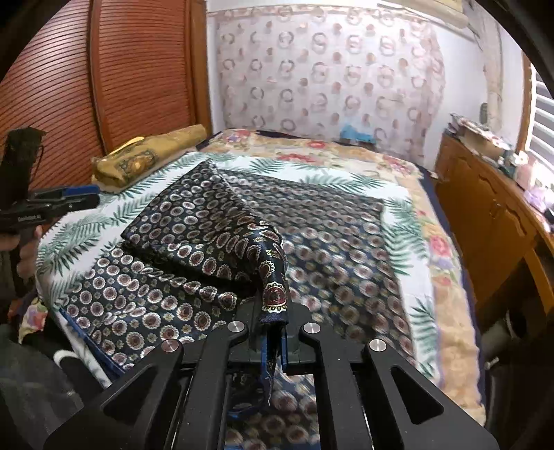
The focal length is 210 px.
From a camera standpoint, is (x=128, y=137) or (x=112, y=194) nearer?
(x=112, y=194)

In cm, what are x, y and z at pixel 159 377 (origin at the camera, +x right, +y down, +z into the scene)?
(-3.6, 4.7, 4.8)

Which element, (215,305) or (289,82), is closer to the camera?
(215,305)

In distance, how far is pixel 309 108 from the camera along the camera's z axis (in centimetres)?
175.9

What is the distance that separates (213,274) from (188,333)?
5.2 cm

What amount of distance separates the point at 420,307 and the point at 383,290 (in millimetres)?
62

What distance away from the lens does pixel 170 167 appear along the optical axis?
437 millimetres

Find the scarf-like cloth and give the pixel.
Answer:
(215, 222)

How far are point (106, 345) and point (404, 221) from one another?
0.389 m

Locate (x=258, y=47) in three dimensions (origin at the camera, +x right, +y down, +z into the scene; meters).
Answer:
(-0.127, -1.739, 1.486)

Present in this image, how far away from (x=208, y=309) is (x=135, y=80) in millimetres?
1174

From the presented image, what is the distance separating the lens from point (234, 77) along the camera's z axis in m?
1.750

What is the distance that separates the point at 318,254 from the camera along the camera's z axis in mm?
204

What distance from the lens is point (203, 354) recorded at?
0.062 metres

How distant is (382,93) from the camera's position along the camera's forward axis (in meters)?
1.419

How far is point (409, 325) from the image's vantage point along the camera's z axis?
0.446ft

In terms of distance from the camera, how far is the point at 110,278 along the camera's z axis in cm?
17.6

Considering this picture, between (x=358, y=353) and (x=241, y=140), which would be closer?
(x=358, y=353)
